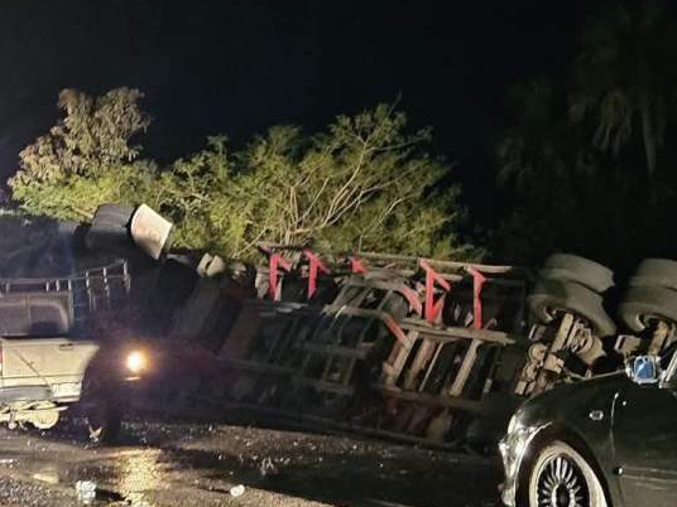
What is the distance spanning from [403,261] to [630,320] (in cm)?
435

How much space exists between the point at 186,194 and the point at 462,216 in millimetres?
6900

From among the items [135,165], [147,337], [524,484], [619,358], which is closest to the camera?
[524,484]

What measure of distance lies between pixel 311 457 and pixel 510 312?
340cm

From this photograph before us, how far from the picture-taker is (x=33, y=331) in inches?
542

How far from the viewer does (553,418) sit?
631 centimetres

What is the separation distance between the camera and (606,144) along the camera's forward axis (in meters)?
37.9

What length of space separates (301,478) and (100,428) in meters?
4.41

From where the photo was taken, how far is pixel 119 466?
11.0 m

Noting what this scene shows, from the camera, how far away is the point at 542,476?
6458mm

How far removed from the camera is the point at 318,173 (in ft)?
78.0

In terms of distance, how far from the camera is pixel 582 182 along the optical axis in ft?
123

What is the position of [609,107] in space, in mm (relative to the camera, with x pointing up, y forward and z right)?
(5059, 36955, 9382)

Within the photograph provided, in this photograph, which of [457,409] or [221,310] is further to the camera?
[221,310]

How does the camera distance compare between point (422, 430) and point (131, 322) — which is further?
point (131, 322)

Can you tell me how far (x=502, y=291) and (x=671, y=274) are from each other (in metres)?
2.71

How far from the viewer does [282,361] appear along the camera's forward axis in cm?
1501

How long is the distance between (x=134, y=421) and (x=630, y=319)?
24.1 ft

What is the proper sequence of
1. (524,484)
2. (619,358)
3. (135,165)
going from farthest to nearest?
(135,165), (619,358), (524,484)

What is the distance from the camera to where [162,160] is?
24.7 meters

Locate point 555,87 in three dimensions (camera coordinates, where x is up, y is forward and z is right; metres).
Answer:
(6.28, 40.45, 8.19)

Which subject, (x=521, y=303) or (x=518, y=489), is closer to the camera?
(x=518, y=489)

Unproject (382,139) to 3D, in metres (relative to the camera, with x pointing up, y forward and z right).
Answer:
(2.53, 23.93, 0.97)
